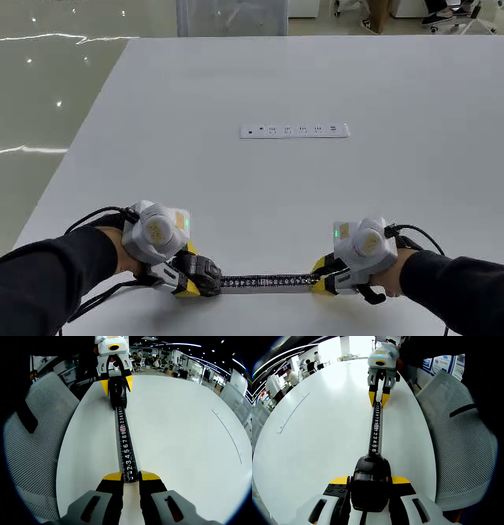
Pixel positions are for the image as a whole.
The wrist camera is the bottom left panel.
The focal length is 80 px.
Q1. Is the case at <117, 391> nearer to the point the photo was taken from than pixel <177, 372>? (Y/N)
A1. Y

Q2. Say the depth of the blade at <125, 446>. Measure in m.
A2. Its depth is about 0.139 m.

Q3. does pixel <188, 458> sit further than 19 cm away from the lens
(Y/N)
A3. N

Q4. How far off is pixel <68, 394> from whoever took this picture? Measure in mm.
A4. Roughly 240 mm from the viewpoint.

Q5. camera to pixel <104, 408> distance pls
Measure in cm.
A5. Estimated at 23.7 cm.

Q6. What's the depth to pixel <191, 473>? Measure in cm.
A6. 10.9 cm or so.

